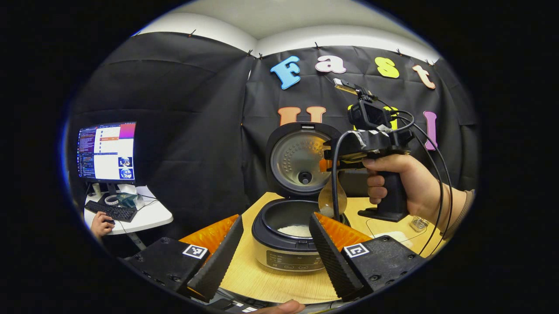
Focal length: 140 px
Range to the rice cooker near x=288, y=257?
I'd estimate 17.7 cm.
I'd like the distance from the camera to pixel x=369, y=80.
61.3 cm from the camera.
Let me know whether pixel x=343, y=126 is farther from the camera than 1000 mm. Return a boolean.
False
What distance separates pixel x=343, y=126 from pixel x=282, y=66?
About 71.0 cm.
